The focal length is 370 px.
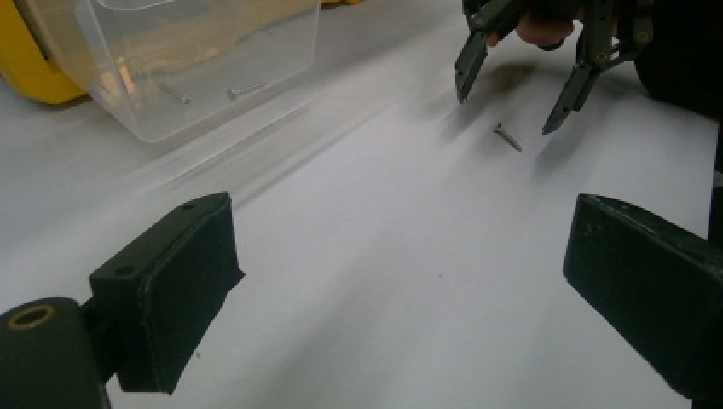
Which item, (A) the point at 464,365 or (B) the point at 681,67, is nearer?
(A) the point at 464,365

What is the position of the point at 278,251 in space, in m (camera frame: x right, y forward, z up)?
(-0.038, 0.175, -0.023)

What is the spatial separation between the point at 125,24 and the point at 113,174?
0.268ft

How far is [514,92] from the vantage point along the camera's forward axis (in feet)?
0.979

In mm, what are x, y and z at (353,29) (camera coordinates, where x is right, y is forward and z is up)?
(-5, 321, 152)

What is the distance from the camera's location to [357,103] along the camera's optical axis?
25.8 centimetres

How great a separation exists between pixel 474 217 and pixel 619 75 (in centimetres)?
26.0

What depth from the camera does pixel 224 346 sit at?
0.474 ft

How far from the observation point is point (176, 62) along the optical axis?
0.163 meters

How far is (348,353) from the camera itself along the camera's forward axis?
0.151 m

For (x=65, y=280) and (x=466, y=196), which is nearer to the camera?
(x=65, y=280)

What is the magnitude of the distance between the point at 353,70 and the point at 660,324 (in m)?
0.255

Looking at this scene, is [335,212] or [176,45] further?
[335,212]

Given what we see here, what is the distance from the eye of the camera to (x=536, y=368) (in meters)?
0.160

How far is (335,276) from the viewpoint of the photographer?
0.563 ft

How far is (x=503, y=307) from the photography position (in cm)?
17.6

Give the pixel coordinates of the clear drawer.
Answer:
[205,58]

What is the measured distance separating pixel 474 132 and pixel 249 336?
0.195 m
